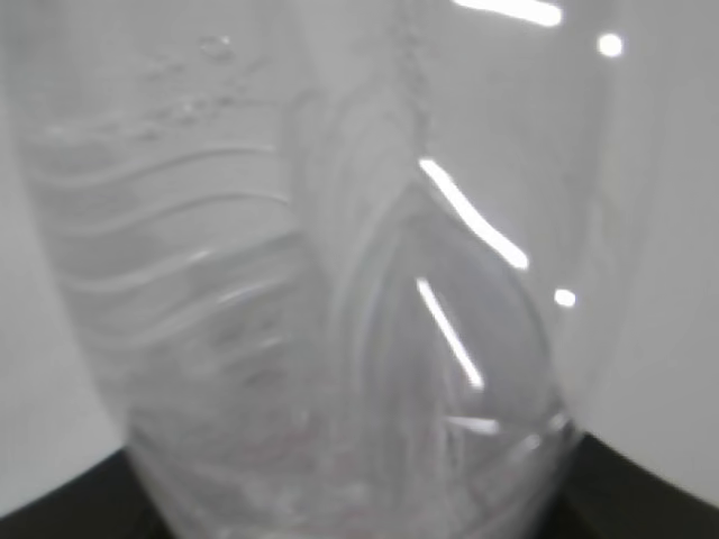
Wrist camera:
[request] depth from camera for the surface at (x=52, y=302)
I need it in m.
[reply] 0.307 m from the camera.
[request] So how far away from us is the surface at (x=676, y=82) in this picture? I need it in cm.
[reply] About 34.0 cm from the camera.
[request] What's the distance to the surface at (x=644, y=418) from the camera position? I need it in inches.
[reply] Its depth is about 12.1 in.
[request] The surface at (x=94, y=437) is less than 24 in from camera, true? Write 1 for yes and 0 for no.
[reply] 1
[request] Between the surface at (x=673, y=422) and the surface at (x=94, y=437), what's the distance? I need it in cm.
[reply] I'd say 32.9 cm.
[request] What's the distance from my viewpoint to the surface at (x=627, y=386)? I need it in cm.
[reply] About 31.5 cm from the camera.
